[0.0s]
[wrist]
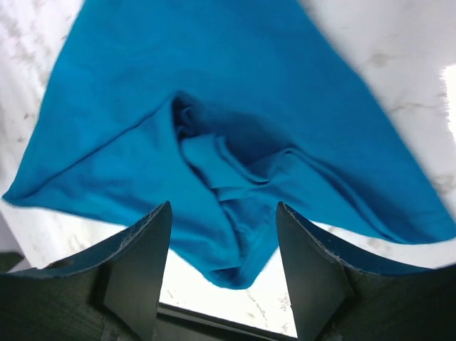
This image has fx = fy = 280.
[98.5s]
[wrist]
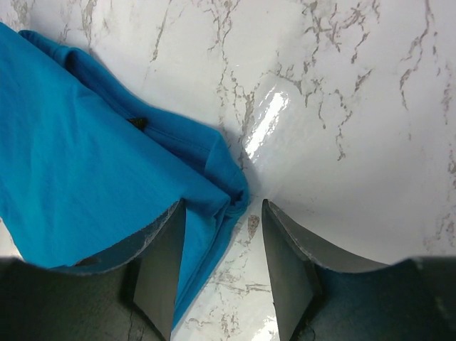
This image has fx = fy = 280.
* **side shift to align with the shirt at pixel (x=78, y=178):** 11 centimeters to the left
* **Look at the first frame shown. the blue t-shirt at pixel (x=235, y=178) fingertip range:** 5 centimeters
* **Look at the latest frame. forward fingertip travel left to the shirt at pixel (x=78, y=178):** 5 centimeters
